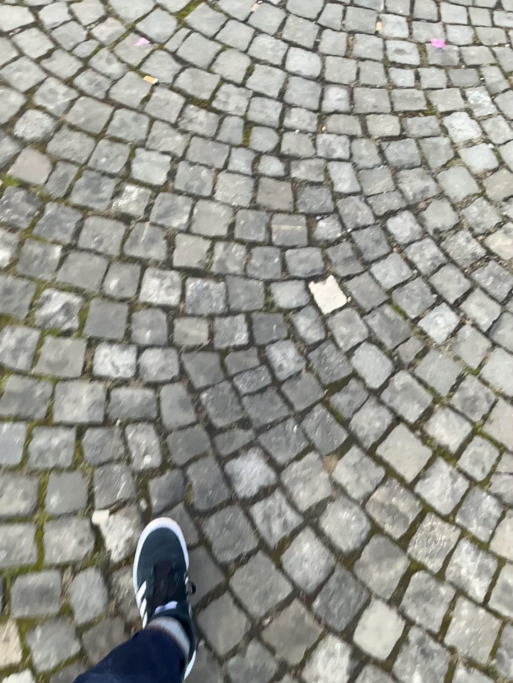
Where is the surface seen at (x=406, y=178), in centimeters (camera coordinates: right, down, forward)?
(41, -42, 153)

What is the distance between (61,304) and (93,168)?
37 centimetres

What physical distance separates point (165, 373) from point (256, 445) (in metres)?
0.25

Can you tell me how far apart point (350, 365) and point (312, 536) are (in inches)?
15.3

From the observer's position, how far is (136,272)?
1.31m

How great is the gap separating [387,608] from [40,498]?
74 cm

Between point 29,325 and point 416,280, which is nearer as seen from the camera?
point 29,325

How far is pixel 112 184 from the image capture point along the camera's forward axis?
4.54 ft

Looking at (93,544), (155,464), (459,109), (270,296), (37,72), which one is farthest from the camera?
(459,109)

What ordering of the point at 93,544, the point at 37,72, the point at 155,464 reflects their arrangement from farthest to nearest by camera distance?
1. the point at 37,72
2. the point at 155,464
3. the point at 93,544

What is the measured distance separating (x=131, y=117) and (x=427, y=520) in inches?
47.6

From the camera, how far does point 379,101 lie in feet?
5.24

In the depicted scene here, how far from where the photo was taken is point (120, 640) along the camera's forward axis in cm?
107

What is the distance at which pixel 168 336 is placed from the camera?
1.27 metres

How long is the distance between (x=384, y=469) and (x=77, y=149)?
1.06 m

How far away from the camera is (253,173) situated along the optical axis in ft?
4.78

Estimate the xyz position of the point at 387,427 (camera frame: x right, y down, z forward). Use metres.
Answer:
(0.30, 0.21, 1.28)

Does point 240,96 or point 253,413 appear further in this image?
point 240,96

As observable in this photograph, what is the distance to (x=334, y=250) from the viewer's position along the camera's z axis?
4.65 ft

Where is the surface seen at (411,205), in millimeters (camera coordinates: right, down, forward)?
(414, -344, 1506)

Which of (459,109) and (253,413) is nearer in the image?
(253,413)

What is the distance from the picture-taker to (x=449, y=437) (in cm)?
129

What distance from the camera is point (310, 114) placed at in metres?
1.55
